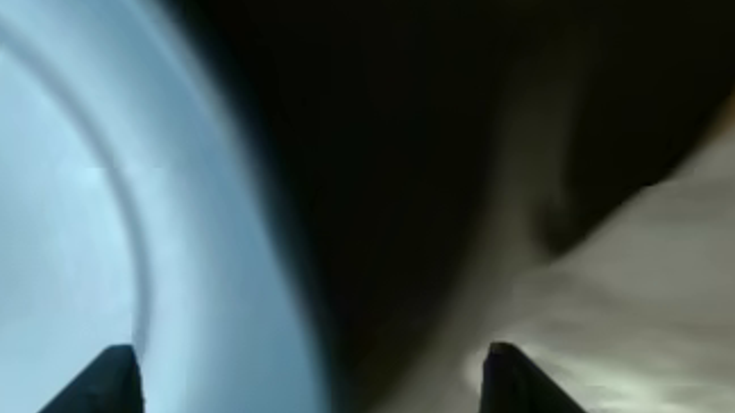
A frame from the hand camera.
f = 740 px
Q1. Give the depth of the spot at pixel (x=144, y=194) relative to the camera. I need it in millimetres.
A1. 128 mm

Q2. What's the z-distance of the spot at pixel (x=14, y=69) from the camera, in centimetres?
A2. 12.3 cm

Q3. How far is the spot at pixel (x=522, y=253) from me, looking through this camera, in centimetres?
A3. 12.2 cm

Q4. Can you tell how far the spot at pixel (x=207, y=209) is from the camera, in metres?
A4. 0.128 m

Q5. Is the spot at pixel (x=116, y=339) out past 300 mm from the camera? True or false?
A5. false

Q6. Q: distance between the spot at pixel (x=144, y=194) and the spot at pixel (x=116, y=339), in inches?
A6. 1.2 in

